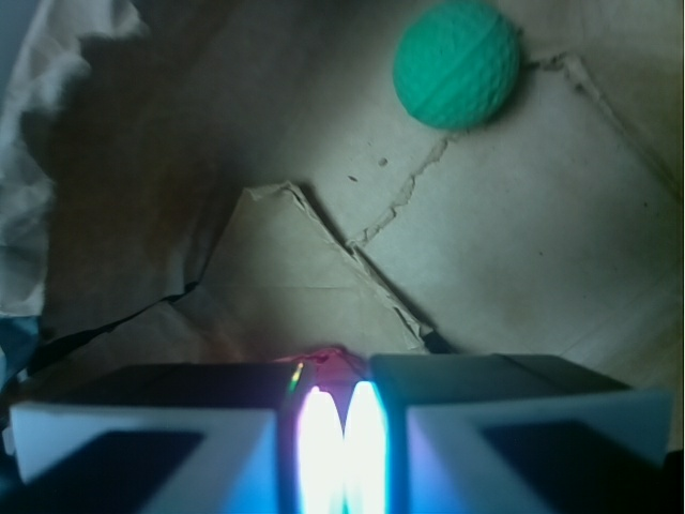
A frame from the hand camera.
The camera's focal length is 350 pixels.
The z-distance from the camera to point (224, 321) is 21 cm.
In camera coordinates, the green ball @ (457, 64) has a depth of 10 cm.
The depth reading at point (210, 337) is 21 cm.
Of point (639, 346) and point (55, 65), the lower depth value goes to point (55, 65).
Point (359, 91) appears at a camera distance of 14 cm.
